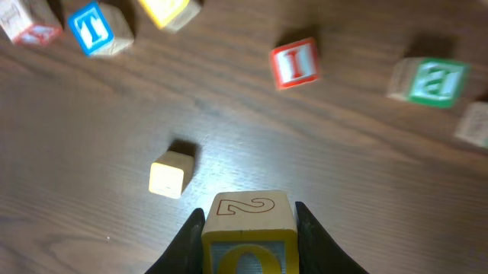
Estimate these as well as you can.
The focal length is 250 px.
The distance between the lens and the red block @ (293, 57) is 0.18 m.
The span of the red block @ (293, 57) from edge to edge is 0.03 m.
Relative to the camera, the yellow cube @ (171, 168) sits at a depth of 0.22 m.
